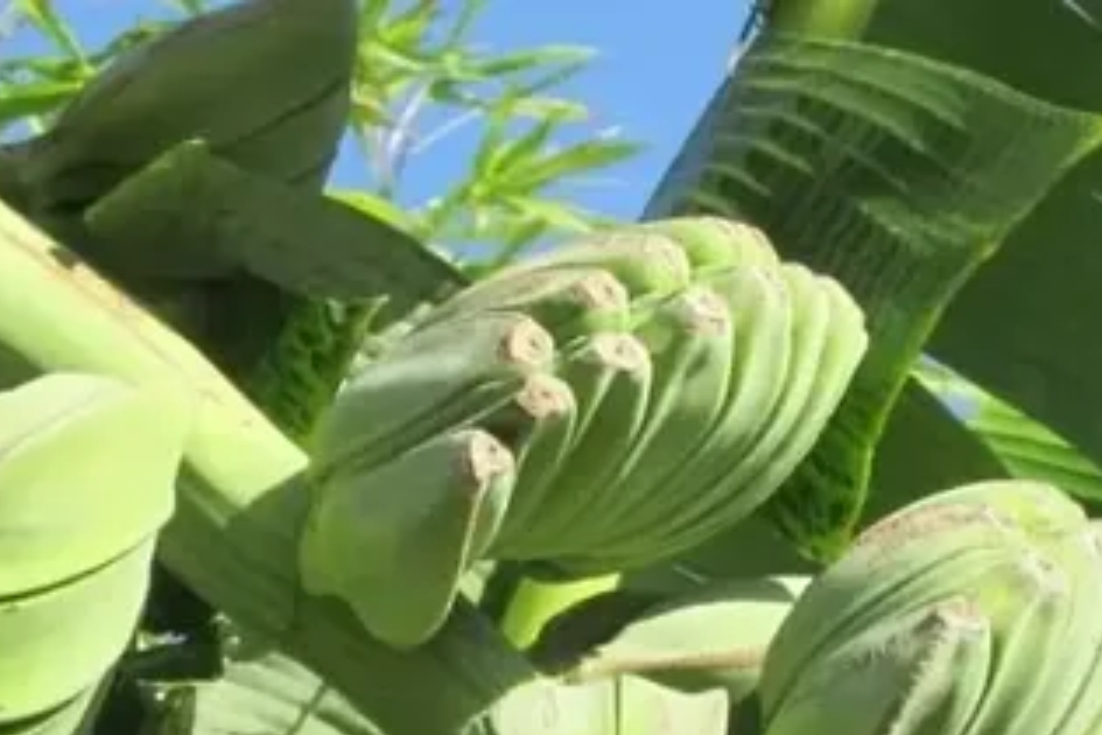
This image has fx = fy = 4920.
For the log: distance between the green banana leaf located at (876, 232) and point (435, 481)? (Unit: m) around 0.42 m
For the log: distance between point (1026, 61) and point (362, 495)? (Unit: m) around 0.80 m
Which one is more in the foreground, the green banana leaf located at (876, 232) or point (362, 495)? point (362, 495)
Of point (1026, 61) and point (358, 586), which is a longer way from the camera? point (1026, 61)
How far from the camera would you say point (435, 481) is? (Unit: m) around 1.99 m
